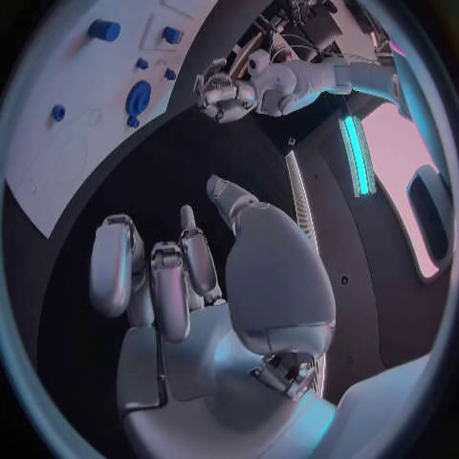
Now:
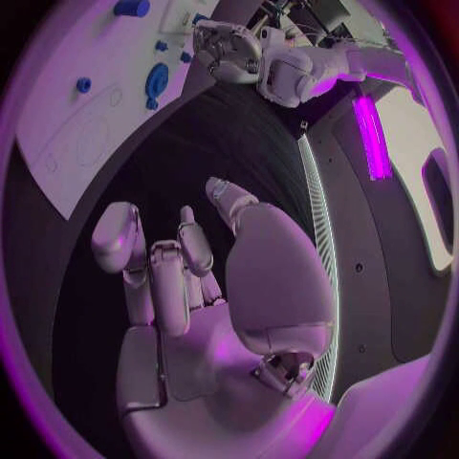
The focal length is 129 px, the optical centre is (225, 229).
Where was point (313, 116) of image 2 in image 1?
[300, 133]
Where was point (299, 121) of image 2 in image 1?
[287, 138]
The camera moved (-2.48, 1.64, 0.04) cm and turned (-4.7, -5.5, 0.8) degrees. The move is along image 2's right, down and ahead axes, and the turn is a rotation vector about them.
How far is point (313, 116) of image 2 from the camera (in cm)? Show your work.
Same point in image 1: (300, 133)
Lens distortion: too large to triangulate
Estimated depth ≈ 203.6 cm
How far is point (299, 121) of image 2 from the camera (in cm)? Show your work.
Same point in image 1: (287, 138)
Lens distortion: too large to triangulate
Estimated depth ≈ 222.9 cm
